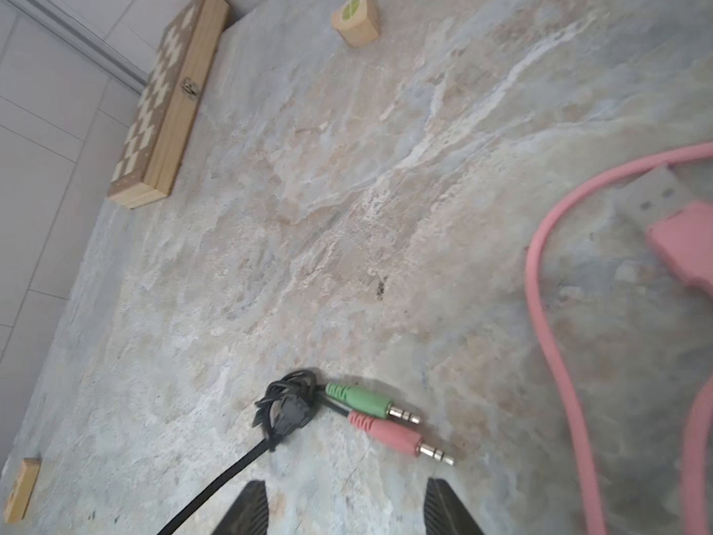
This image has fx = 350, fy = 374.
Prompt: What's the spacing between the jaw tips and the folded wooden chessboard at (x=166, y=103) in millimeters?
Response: around 428 mm

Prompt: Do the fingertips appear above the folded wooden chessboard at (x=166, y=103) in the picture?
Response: no

